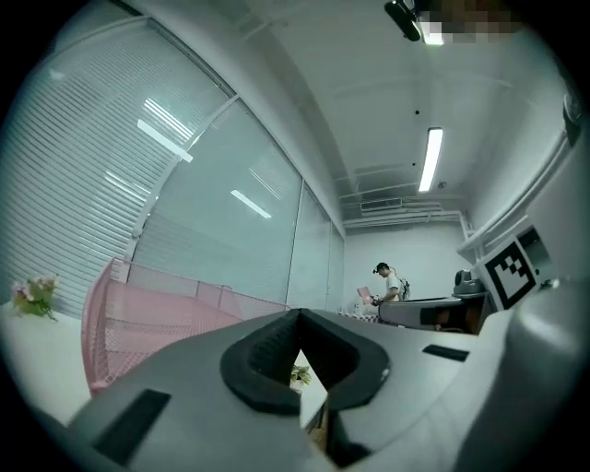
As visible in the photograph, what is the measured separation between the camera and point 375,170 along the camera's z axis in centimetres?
236.8

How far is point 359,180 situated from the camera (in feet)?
8.800

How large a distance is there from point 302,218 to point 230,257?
0.966m

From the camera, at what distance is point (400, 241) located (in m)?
2.731

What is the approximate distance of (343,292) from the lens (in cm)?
281.1

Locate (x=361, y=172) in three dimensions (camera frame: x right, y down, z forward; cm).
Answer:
(130.3, -130.2, 251.1)

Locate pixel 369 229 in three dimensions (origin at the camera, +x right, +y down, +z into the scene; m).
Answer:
(1.772, -0.205, 3.197)

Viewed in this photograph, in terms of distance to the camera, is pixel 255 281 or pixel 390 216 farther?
pixel 390 216

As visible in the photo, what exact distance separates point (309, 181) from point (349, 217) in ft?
6.236

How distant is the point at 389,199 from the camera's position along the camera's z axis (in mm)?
2543

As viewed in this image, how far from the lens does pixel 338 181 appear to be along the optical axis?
2845 mm

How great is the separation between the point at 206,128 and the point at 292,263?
1.211 metres

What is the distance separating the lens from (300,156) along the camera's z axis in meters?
1.594

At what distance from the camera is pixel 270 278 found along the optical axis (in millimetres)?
1004

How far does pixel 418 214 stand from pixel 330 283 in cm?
235.2

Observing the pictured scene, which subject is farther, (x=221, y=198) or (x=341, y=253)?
(x=341, y=253)

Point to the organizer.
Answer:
(138,323)

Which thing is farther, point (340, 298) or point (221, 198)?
point (340, 298)
